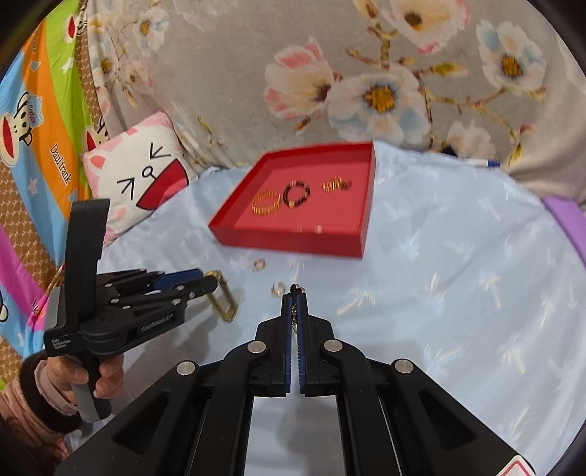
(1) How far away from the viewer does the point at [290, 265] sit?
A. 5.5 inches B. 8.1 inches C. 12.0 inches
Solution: C. 12.0 inches
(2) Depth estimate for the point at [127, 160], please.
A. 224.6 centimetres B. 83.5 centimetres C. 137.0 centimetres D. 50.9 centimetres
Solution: D. 50.9 centimetres
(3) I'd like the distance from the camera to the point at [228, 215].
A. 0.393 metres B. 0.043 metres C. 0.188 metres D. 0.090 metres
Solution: A. 0.393 metres
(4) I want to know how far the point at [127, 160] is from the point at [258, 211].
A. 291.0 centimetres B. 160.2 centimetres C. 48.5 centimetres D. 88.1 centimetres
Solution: C. 48.5 centimetres
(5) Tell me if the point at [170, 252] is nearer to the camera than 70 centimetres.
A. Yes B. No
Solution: A. Yes
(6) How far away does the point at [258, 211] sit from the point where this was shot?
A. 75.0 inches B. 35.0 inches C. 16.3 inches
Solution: C. 16.3 inches
